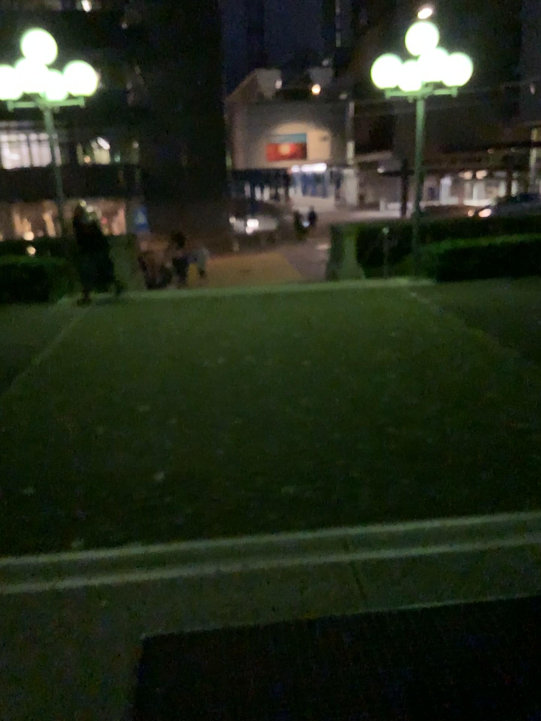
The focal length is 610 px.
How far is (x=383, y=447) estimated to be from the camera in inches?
173

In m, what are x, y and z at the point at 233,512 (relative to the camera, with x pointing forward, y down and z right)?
(3.63, 0.95, -0.21)

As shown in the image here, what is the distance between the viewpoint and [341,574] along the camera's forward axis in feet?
7.79

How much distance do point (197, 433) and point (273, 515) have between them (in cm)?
138

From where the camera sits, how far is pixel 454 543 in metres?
2.57

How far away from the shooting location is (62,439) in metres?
4.72

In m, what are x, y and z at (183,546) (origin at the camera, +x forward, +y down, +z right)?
(2.66, 0.85, -0.38)

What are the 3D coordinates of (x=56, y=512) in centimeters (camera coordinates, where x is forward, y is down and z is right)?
(367, 96, -128)

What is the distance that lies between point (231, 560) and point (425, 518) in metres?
1.38

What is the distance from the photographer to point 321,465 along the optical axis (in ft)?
13.8

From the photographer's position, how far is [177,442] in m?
4.65

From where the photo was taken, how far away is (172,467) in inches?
167

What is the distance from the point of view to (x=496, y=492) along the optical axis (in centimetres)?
366

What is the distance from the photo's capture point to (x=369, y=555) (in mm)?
2514
